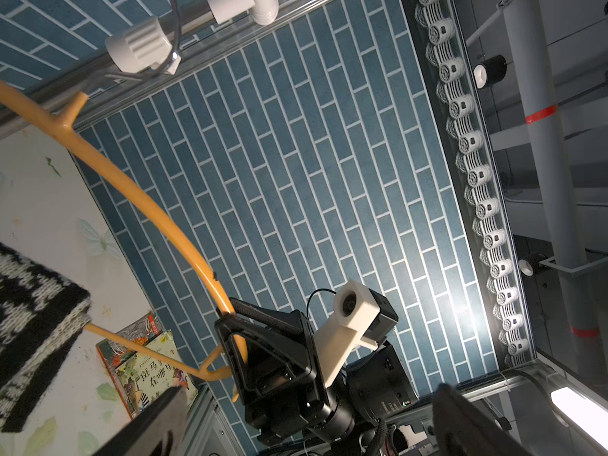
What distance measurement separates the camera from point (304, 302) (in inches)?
26.99

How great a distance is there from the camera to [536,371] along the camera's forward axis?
0.670 meters

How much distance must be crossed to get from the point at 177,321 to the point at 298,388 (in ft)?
2.057

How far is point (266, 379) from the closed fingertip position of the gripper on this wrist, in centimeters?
13.2

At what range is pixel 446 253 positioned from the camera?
65.2 cm

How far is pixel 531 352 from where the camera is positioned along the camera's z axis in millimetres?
694

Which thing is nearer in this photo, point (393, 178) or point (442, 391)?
point (442, 391)

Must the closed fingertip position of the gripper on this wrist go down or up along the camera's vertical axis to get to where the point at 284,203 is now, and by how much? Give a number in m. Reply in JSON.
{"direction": "up", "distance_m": 0.112}

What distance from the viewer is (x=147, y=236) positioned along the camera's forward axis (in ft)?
2.214

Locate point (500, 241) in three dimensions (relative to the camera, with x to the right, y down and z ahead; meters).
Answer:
(0.503, 0.033, 0.639)

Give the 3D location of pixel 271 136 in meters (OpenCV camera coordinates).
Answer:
(-0.080, -0.205, 0.630)

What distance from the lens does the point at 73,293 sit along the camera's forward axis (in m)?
0.178

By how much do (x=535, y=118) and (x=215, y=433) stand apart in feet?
7.812

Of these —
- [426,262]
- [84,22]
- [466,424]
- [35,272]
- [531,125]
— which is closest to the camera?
[466,424]

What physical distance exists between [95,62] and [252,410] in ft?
1.040

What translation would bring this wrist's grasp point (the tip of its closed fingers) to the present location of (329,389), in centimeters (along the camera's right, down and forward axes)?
(2.2, 8.8, 14.2)

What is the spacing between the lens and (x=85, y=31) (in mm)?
457

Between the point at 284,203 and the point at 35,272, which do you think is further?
the point at 284,203

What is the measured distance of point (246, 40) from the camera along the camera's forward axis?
0.598m

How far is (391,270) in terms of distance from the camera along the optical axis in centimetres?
66.4

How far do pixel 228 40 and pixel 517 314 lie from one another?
0.969 m

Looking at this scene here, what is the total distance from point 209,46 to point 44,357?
24.51 inches

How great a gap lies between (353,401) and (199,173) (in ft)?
1.915

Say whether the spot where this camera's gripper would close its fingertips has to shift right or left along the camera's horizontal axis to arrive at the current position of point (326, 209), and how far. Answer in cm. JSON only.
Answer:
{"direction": "right", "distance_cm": 5.4}

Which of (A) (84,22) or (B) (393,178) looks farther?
(B) (393,178)

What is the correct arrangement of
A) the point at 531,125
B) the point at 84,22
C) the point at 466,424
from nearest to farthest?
the point at 466,424
the point at 84,22
the point at 531,125

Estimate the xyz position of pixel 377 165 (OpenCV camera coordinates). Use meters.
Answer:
(0.179, -0.140, 0.629)
